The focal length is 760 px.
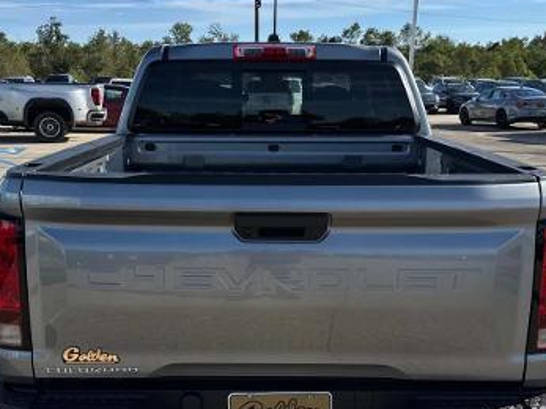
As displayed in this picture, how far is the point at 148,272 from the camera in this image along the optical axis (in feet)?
7.85

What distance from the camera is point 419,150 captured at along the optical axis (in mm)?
4347

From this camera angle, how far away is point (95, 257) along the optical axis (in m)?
2.38

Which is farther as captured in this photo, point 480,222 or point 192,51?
point 192,51

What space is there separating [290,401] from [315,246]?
0.54 meters

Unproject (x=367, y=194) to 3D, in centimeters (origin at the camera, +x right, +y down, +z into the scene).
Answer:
(29, -3, 238)

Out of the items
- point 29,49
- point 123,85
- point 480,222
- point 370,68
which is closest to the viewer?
point 480,222

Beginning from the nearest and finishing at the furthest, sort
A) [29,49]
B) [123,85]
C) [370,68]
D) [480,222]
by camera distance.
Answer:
[480,222] → [370,68] → [123,85] → [29,49]

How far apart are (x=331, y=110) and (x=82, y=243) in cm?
235

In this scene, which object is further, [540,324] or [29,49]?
[29,49]

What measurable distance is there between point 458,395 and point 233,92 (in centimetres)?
245

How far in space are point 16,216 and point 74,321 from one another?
1.26ft

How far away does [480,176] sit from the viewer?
2501 mm

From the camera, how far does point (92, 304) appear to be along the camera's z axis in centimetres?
242

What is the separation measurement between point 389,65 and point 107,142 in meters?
1.61

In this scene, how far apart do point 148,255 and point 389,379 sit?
35.5 inches

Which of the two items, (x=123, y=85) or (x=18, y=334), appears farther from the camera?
(x=123, y=85)

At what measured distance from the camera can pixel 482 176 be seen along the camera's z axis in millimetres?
2498

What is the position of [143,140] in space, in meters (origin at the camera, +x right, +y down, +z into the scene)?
(-0.74, -0.36, 4.40)

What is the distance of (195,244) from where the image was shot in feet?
7.85

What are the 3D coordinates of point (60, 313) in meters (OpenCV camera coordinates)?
(-0.68, 0.35, 2.44)

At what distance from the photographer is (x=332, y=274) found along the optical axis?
7.86 ft

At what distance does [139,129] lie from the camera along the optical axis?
4.43m
